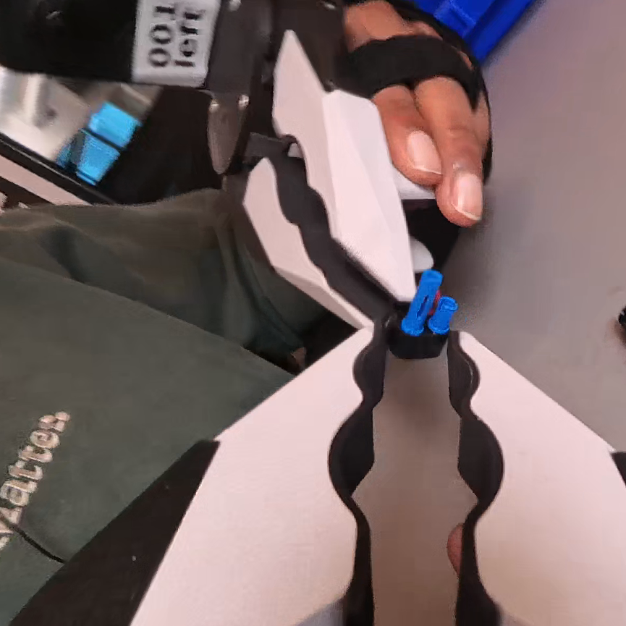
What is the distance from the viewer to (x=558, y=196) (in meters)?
0.263

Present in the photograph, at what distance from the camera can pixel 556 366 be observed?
205 millimetres

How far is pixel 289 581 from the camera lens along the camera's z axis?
0.070 m

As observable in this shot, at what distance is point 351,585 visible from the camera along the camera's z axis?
6.8 cm

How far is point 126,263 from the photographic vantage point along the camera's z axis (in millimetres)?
460

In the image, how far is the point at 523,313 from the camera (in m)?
0.242
